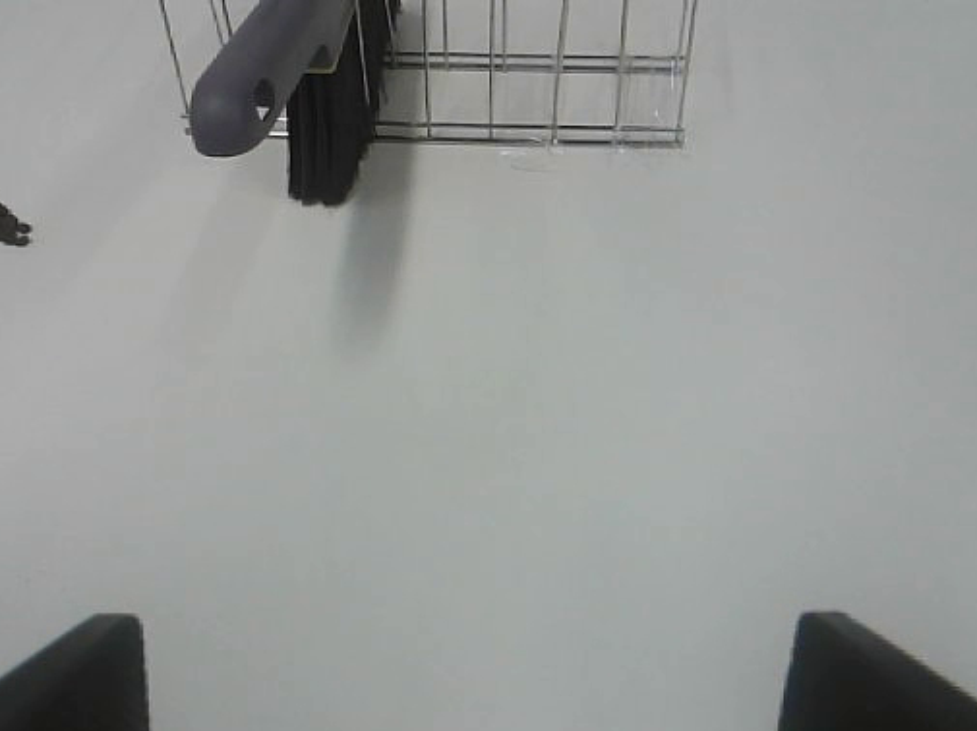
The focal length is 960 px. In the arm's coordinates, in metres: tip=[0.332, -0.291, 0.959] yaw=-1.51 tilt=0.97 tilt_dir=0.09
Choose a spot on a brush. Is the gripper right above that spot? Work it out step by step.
Brush: pixel (295, 66)
Where the gripper would land: below the picture
Gap right in the picture ~ -0.074 m
Gap up in the picture ~ 0.335 m
Picture right, in the arm's axes = (cos(yaw), sin(yaw)) = (cos(-1.51), sin(-1.51)) = (0.061, -0.998)
Picture up, in the arm's axes = (-sin(yaw), cos(yaw)) = (0.998, 0.061)
Move = gap right * picture right + gap up * picture up = -0.074 * (0.061, -0.998) + 0.335 * (0.998, 0.061) = (0.330, 0.094) m
Target = tip + move = (0.332, -0.291) + (0.330, 0.094) = (0.662, -0.197) m
Distance to move = sqrt(0.330**2 + 0.094**2) = 0.343 m
Lined up (within 0.02 m)? 0.343 >= 0.02, so no
